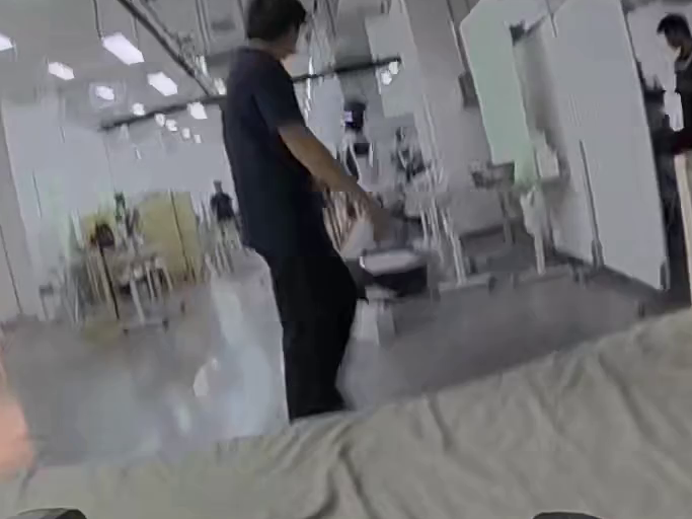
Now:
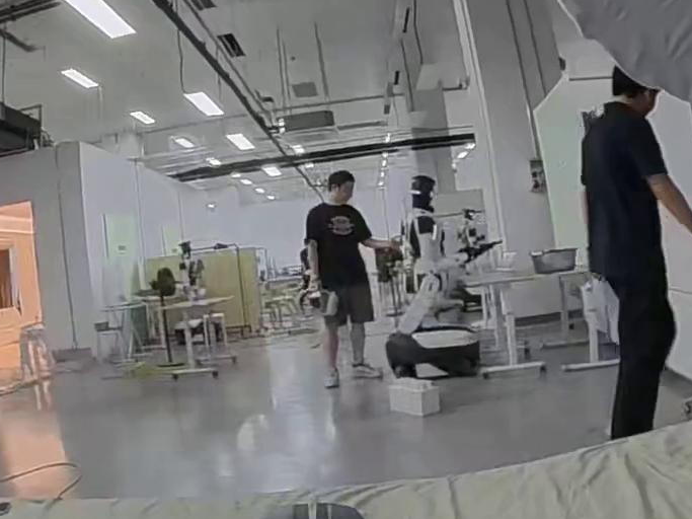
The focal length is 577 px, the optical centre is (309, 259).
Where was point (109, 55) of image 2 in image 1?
[22, 10]
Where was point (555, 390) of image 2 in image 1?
[506, 302]
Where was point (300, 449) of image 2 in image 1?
[257, 388]
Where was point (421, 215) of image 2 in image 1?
[356, 140]
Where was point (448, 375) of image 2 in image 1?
[399, 297]
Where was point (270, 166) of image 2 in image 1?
[194, 107]
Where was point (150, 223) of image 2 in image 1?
[80, 179]
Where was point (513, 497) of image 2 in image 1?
[495, 407]
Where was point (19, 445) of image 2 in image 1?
out of view
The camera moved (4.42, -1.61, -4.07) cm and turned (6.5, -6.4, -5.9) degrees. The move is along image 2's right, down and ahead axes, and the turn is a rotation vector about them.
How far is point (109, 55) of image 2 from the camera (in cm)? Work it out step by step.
Same point in image 1: (22, 10)
Lens distortion: too large to triangulate
Depth ≈ 796.8 cm
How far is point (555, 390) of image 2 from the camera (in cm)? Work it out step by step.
Same point in image 1: (506, 302)
Lens distortion: too large to triangulate
Depth ≈ 344.4 cm
